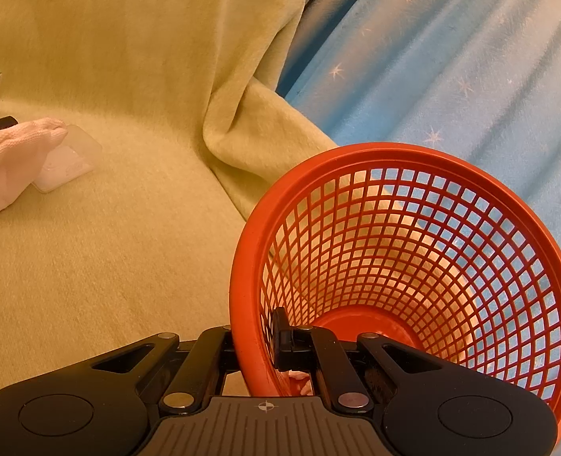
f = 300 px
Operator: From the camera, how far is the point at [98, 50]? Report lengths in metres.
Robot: 0.317
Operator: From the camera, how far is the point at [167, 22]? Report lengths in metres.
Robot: 0.357
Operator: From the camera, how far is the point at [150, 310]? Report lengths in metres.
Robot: 0.266
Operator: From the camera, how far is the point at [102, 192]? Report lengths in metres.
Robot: 0.330
